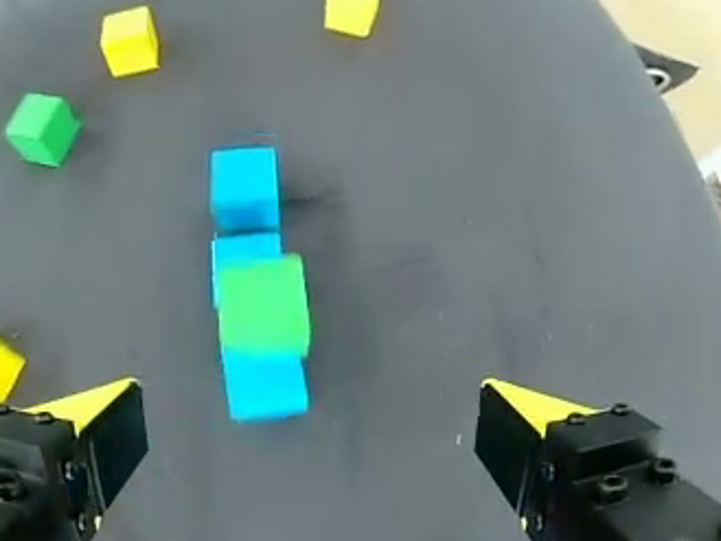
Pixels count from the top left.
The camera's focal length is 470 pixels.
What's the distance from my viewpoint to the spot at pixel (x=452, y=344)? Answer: ~218 mm
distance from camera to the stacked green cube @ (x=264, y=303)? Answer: ~153 mm
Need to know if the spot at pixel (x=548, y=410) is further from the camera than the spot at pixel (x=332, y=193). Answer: no
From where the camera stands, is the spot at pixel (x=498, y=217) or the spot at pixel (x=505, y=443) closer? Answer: the spot at pixel (x=505, y=443)
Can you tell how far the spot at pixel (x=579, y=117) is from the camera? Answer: ~283 mm
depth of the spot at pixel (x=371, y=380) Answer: ~207 mm
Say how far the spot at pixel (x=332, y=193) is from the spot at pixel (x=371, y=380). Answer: ~97 mm
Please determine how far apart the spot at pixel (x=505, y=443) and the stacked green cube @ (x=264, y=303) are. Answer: ~92 mm
